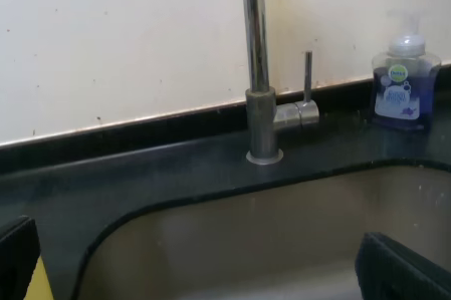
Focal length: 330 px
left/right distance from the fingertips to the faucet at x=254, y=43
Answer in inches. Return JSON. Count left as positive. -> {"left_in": -2.5}
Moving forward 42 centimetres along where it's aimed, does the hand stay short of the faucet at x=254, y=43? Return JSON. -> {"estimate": false}
